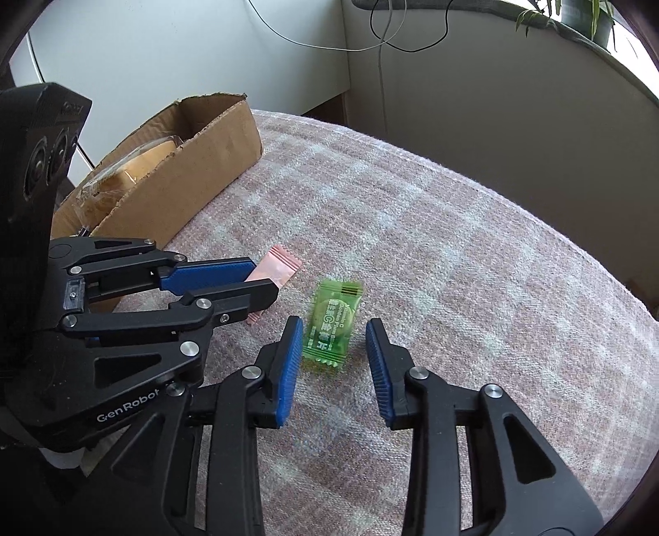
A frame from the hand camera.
Does the green candy at pixel [333, 326] appear closer to the camera than pixel [290, 212] in this picture? -> Yes
Can you tell how far pixel [251, 181] is from the camera (cm)? -> 20.3
How much more depth does pixel [501, 172] have than pixel [225, 105] (cm)? -> 26.4
